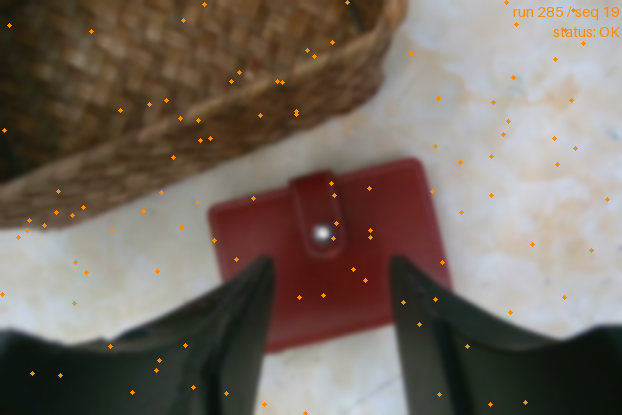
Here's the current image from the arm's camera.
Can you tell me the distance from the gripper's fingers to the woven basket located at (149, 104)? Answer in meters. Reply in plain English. It's 0.125 m.
